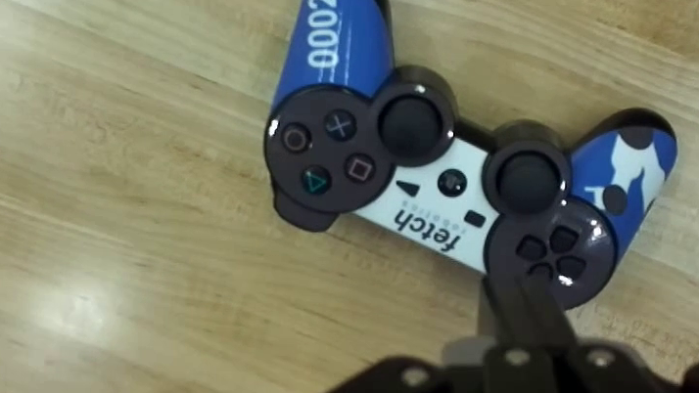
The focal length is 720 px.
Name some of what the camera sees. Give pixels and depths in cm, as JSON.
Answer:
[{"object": "controller", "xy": [446, 180], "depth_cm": 26.1}]

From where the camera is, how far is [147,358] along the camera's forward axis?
1.102 ft

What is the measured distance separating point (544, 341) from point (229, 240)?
20.9 centimetres

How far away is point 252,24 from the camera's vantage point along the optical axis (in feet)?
0.979

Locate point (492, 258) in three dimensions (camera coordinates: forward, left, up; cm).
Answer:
(26.6, -5.4, -2.3)

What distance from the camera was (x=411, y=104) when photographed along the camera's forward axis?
0.250 m

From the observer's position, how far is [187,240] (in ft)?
1.055

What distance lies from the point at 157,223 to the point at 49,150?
0.054 m

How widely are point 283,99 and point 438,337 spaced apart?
0.131 metres

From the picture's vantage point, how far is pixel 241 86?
30.4 centimetres

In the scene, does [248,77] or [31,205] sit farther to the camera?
[31,205]

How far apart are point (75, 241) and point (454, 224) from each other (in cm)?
17.2

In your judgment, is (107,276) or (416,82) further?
(107,276)

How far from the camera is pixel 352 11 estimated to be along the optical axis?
0.862 feet

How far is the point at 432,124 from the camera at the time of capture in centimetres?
25.1

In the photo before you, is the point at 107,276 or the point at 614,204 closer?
the point at 614,204

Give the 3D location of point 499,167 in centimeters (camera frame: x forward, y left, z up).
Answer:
(25.2, -5.3, 1.0)

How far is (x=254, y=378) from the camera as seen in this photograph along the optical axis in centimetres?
33.2
